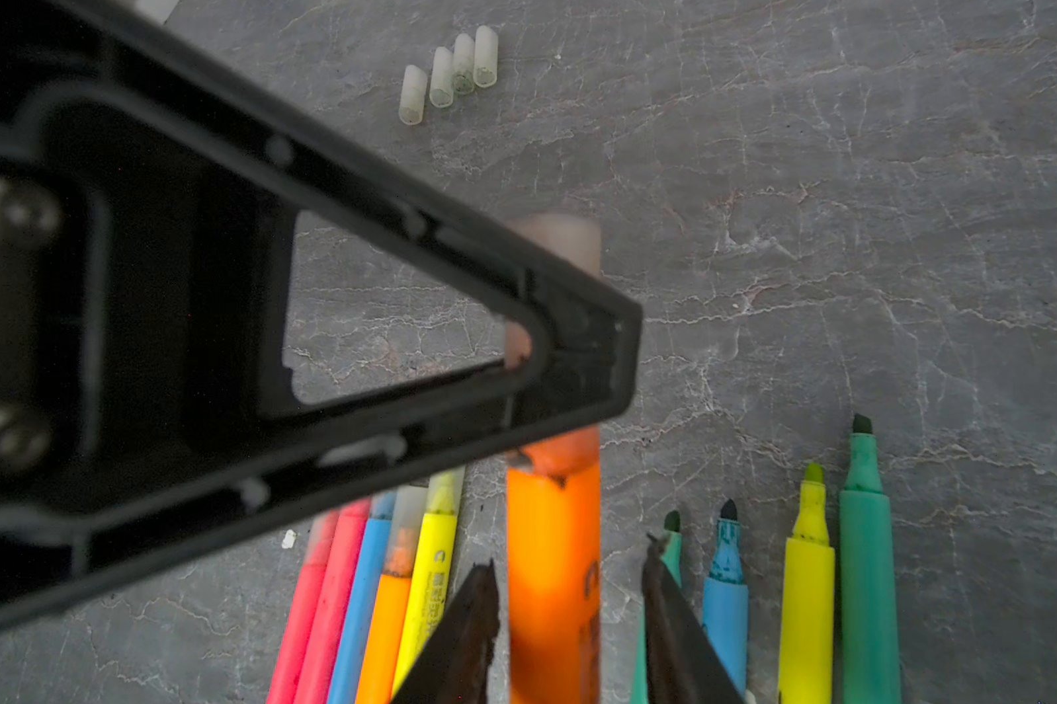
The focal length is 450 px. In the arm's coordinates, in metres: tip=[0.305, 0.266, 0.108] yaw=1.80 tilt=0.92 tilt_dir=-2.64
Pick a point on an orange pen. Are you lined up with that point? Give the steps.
Orange pen: at (551, 613)
Spot straight below the gripper: (557, 590)
Error right in the picture ≈ 0.005 m
Error up in the picture ≈ -0.002 m
Picture right, in the arm's axes = (cos(yaw), sin(yaw)) = (cos(1.80), sin(1.80)) = (-0.227, 0.974)
Picture up, in the arm's axes = (-sin(yaw), cos(yaw)) = (-0.974, -0.227)
Move = error right * picture right + error up * picture up = 0.005 * (-0.227, 0.974) + (-0.002) * (-0.974, -0.227) = (0.001, 0.005) m
New position = tip + move = (0.305, 0.266) + (0.001, 0.005) = (0.306, 0.271) m
Distance to move = sqrt(0.001^2 + 0.005^2) = 0.005 m
Lined up (within 0.02 m)? 0.005 < 0.02, so yes
